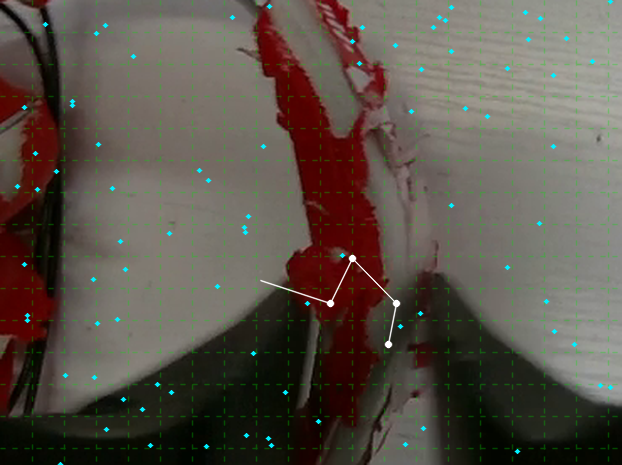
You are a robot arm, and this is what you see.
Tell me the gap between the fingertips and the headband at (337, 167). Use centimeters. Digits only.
4
